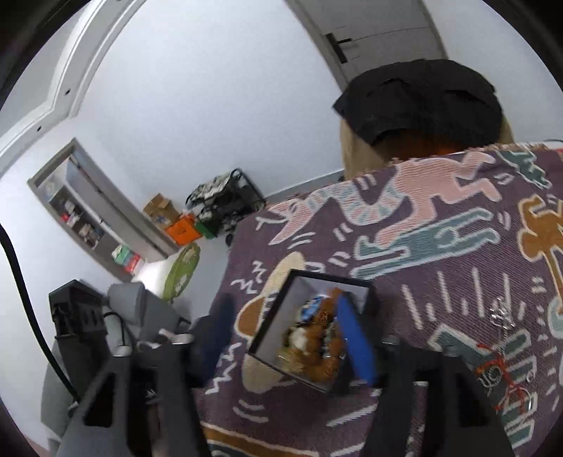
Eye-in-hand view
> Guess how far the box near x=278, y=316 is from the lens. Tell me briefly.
From the lens, the box near x=278, y=316 is about 0.24m away.
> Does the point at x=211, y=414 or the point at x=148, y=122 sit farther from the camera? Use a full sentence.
Of the pair the point at x=211, y=414 and the point at x=148, y=122, the one farther out is the point at x=148, y=122.
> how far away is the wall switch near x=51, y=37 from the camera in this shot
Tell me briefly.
The camera can't see the wall switch from here.
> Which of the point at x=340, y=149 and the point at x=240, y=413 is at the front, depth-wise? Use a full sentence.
In the comparison between the point at x=340, y=149 and the point at x=240, y=413, the closer to the camera is the point at x=240, y=413.
